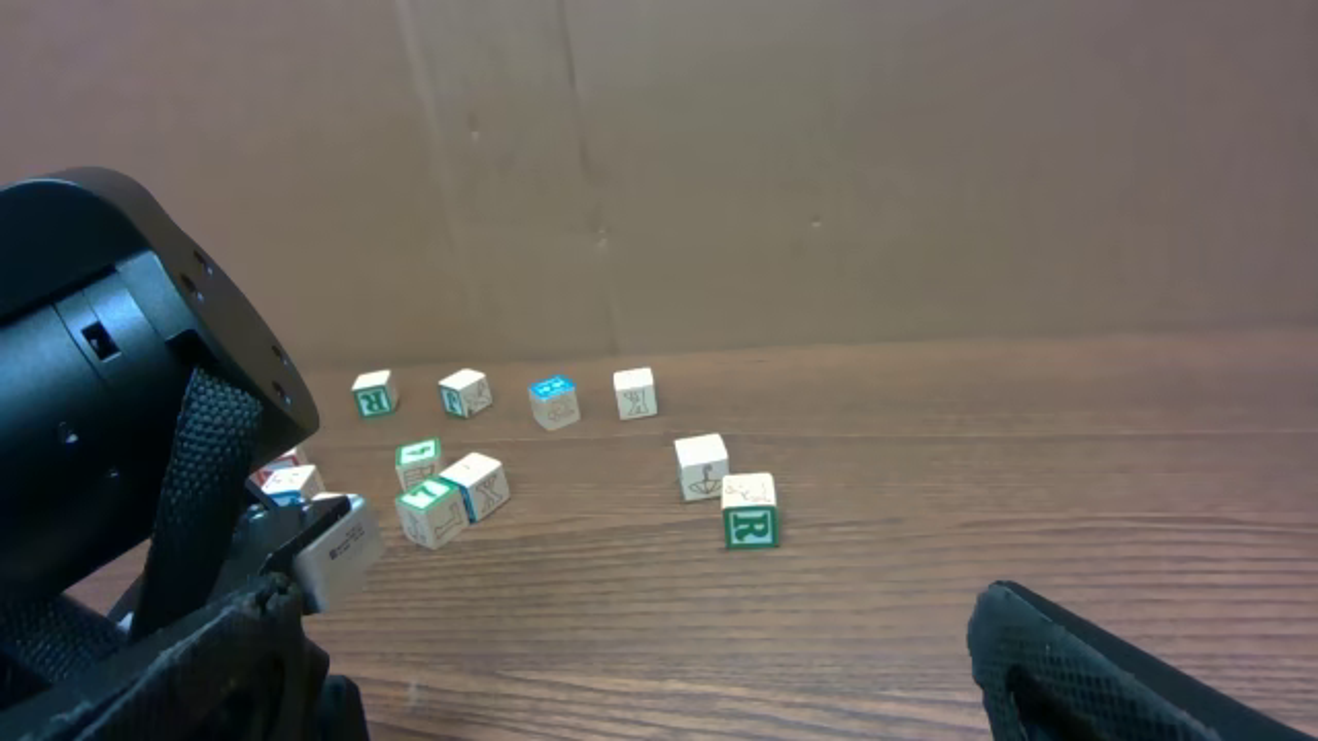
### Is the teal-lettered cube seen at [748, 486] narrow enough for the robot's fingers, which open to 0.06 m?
Yes

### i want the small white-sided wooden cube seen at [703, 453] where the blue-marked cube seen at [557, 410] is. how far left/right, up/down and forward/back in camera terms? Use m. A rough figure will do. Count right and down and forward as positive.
(-0.11, -0.02, +0.12)

